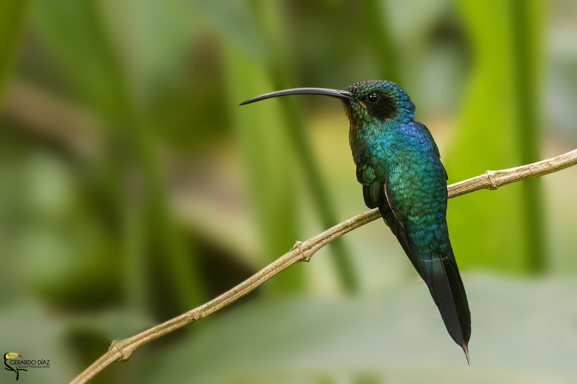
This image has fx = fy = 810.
Question: Pixel column 576, row 325 and the hummingbird at column 404, row 186: distance? Answer in meters.
Answer: 0.092 metres

Question: Which is the far one, pixel column 526, row 72 or the hummingbird at column 404, row 186?
Answer: pixel column 526, row 72

Question: What's the camera depth reading for pixel column 384, row 140? Answer in meters.
Answer: 0.297 metres

Question: How far away does pixel column 576, row 325 sit from the point where this was shot? Answer in meters.
Answer: 0.313 metres

Question: How far from the camera would you say pixel column 242, row 12 is? Answer in meters.
Answer: 0.349 metres

Question: What's the as-the-crow-flies distance from pixel column 242, row 12 to pixel column 526, row 72? Answer in meters.
Answer: 0.124 metres

